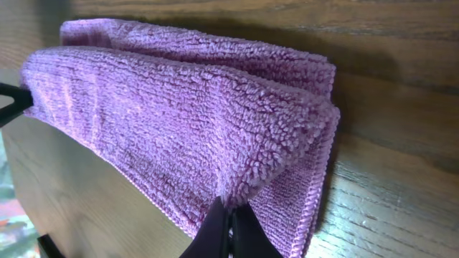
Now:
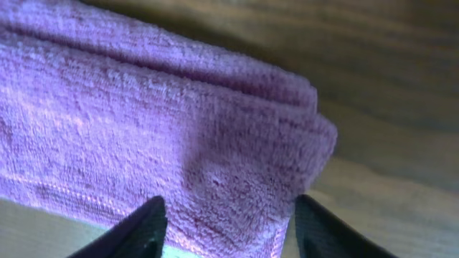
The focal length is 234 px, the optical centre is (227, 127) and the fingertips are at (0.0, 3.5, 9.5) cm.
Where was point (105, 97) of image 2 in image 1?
[153, 83]
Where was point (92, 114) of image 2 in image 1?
[145, 98]
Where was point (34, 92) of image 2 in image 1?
[119, 85]
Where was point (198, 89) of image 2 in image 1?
[211, 71]
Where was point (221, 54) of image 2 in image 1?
[237, 44]
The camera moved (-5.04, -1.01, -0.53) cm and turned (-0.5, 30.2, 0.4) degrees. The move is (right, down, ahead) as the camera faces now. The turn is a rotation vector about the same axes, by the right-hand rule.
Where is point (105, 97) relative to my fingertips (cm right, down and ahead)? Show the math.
Match in image 1: (153, 83)
Lens distortion: small
Corrected for the turn = (153, 83) rotated by (0.5, -30.2, -0.4) degrees = (-32, 63)
Disparity in x = -32 - 105 = -137 px
Pixels from centre = -32 - 227 = -259 px
Depth = (focal length * move right - pixels from centre * move ahead) / disparity = (234 * (-5.04) - (-259) * (-0.53)) / (-137) = (-1179.36 - 137.27) / (-137) = -1316.63 / (-137) = 9.6 cm
Right of the camera = (x - centre x) * depth / focal length = (105 - 227) * 9.6 / 234 = -5.0 cm
Down from the camera = (y - centre y) * depth / focal length = (97 - 127) * 9.6 / 234 = -1.2 cm
Offset = (right, down, depth) - fingertips = (-5.0, -1.2, 9.6) - (0.0, 3.5, 9.5) = (-5.0, -4.7, 0.1) cm
Between the fingers? no
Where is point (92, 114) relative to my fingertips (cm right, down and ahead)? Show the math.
Match in image 1: (145, 98)
Lens distortion: small
Corrected for the turn = (145, 98) rotated by (0.5, -30.2, -0.4) degrees = (-48, 84)
Disparity in x = -48 - 92 = -140 px
Pixels from centre = -48 - 227 = -275 px
Depth = (focal length * move right - pixels from centre * move ahead) / disparity = (234 * (-5.04) - (-275) * (-0.53)) / (-140) = (-1179.36 - 145.75) / (-140) = -1325.11 / (-140) = 9.5 cm
Right of the camera = (x - centre x) * depth / focal length = (92 - 227) * 9.5 / 234 = -5.5 cm
Down from the camera = (y - centre y) * depth / focal length = (114 - 127) * 9.5 / 234 = -0.5 cm
Offset = (right, down, depth) - fingertips = (-5.5, -0.5, 9.5) - (0.0, 3.5, 9.5) = (-5.5, -4.0, 0.0) cm
Between the fingers? no
